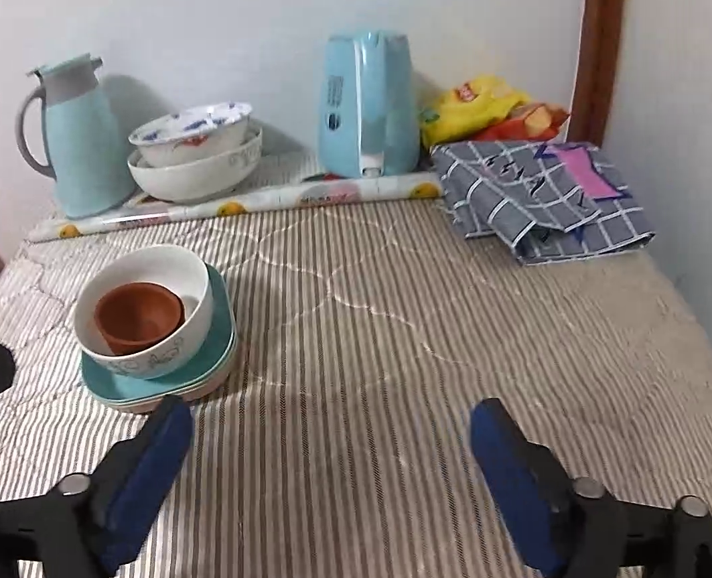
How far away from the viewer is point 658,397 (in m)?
0.295

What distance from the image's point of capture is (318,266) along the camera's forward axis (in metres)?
0.432

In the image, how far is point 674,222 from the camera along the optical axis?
0.505 m

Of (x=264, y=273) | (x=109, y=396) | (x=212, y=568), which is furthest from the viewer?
(x=264, y=273)

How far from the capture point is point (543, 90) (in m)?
0.643

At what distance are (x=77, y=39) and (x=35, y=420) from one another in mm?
578

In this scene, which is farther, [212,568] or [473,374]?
[473,374]

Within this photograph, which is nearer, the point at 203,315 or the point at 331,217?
the point at 203,315

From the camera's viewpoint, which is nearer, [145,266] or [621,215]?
[145,266]

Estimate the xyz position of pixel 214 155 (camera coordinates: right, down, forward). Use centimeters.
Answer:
(-17.8, -17.1, 48.1)

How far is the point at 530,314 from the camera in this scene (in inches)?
14.82

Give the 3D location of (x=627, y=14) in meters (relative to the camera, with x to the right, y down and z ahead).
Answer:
(0.476, -0.467, 0.472)

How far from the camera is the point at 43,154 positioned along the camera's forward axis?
562 millimetres

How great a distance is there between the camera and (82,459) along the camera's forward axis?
257mm

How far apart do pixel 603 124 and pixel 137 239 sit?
0.807 m

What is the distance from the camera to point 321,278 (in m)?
0.418

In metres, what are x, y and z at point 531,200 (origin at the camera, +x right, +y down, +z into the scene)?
(0.214, -0.107, 0.461)

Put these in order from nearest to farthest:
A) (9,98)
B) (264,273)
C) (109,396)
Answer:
(109,396) → (264,273) → (9,98)

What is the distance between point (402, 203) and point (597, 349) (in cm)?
29.7

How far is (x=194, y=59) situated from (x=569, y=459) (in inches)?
27.22

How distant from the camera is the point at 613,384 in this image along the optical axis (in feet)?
1.014

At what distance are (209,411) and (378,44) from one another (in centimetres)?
41.2

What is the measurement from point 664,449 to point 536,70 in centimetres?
64.0
